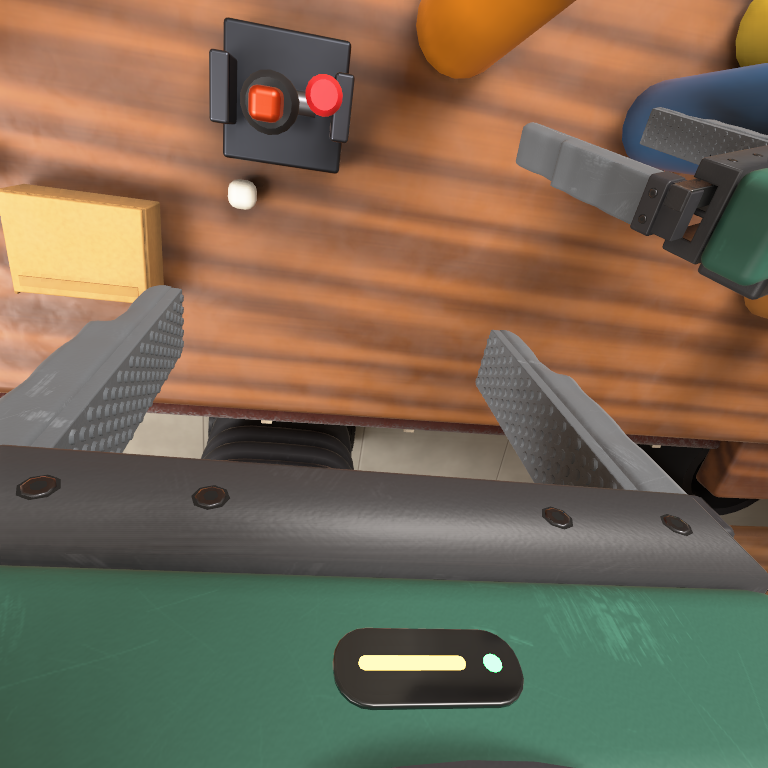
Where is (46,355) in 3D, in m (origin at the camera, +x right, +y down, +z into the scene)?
(-0.394, -0.033, 0.581)

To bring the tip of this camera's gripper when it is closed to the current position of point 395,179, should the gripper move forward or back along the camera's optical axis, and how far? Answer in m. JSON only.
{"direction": "forward", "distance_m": 0.355}

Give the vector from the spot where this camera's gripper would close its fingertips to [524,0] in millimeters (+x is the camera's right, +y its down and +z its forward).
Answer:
(103, -220, 123)

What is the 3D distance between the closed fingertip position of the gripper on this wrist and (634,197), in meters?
0.175

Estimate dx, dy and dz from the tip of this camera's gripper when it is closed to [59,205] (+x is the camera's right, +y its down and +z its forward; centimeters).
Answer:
(-28.6, -15.0, 27.9)

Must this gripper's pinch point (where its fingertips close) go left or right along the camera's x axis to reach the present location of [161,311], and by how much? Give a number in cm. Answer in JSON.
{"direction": "left", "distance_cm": 5.0}

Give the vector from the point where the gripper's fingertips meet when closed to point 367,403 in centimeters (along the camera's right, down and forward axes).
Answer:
(-0.6, 4.2, 47.8)

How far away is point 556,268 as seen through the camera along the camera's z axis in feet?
1.993

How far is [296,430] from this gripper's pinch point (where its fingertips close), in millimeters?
751

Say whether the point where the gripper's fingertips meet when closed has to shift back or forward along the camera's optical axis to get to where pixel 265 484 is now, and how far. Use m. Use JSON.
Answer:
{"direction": "back", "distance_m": 0.114}

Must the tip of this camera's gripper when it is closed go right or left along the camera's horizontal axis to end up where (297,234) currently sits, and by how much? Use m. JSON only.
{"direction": "left", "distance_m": 0.080}

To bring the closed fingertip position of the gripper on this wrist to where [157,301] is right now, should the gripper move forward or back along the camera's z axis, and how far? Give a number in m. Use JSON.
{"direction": "back", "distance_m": 0.032}

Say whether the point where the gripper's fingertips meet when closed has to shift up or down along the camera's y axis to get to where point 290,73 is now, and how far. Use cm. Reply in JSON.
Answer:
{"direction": "up", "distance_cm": 26.1}

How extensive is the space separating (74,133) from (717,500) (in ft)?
6.183

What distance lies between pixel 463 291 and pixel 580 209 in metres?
0.162

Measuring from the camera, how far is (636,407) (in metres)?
0.718

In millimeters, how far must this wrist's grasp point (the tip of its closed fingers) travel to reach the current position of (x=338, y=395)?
470

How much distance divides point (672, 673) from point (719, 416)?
0.836m

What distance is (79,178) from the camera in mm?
503

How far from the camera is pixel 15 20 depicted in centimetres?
44.2
